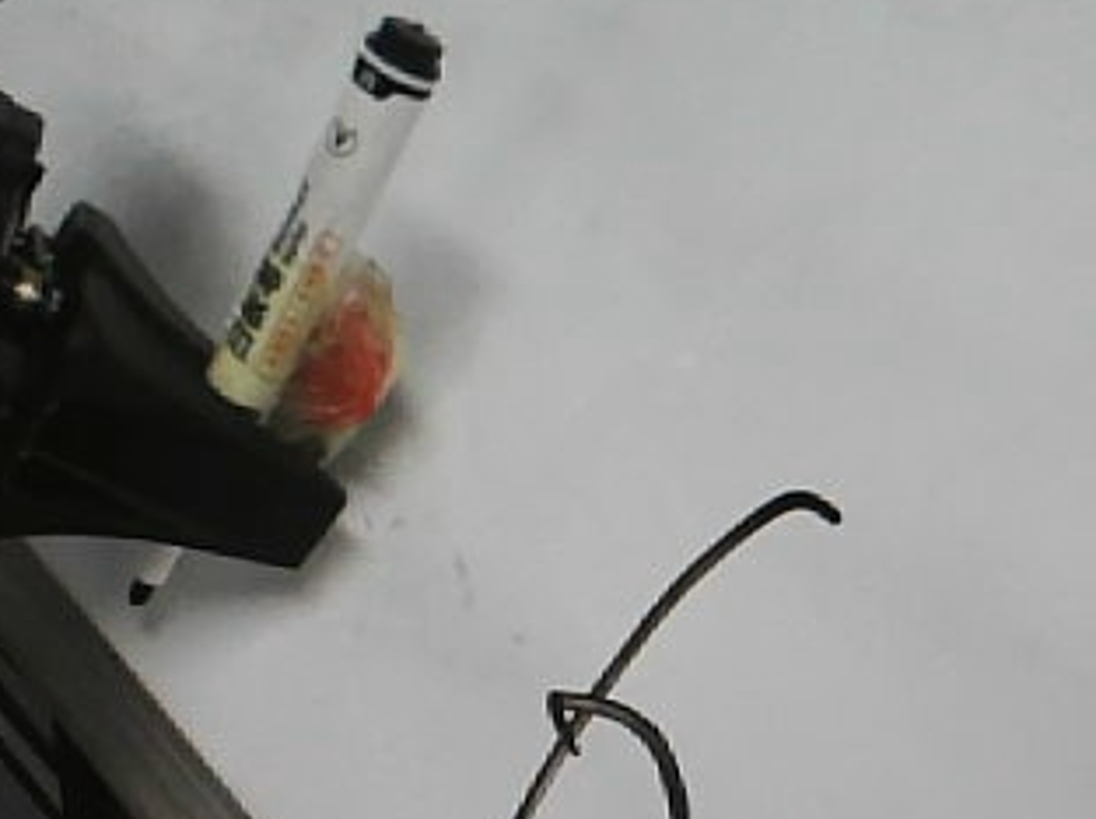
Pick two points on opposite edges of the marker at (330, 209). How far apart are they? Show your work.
Actual size ~ 8.2 cm
Edge pixels: (238, 403), (417, 27)
Size in the image = sqrt((417 - 238)**2 + (403 - 27)**2) = 416 px
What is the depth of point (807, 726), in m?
0.312
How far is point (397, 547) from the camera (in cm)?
36.7
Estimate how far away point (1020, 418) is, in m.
0.301
